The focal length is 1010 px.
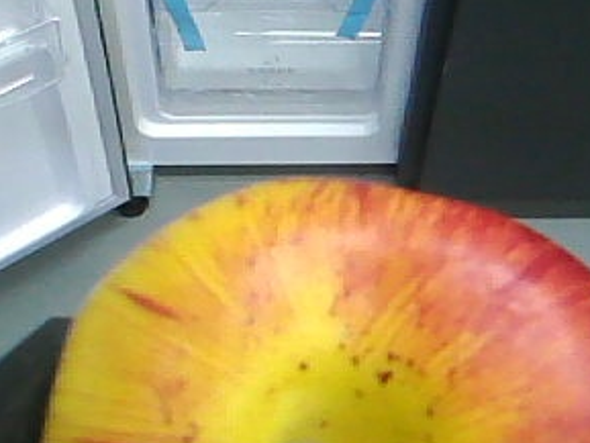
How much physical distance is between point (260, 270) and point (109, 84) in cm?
107.4

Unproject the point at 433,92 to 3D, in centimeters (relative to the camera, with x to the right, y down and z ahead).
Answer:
(16.6, -15.4, 119.3)

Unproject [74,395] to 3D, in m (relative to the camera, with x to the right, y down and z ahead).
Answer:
(-0.021, 0.016, 0.099)

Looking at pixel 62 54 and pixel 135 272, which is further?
pixel 62 54

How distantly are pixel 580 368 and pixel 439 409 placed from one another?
0.047 feet

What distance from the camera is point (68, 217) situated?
4.183ft

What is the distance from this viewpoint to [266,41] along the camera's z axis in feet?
4.109

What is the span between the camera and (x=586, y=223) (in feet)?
4.579

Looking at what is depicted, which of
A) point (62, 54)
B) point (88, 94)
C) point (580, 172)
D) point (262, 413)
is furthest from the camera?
point (580, 172)

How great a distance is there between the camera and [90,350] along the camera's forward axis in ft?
0.331

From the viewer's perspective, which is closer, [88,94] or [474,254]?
[474,254]

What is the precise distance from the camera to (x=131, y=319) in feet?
0.330

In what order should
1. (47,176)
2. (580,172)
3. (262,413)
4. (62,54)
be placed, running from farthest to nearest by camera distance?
(580,172), (47,176), (62,54), (262,413)

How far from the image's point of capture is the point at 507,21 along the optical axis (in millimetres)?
1066

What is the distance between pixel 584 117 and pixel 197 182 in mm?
535

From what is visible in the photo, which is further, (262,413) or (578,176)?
(578,176)

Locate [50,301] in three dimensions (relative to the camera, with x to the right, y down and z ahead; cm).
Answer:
(-30.7, 9.9, 130.4)

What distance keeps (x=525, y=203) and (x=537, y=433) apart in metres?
1.353

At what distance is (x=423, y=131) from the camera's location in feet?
4.126

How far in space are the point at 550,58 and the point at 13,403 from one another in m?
1.086

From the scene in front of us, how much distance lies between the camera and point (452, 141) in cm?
124.9

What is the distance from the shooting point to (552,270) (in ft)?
0.340
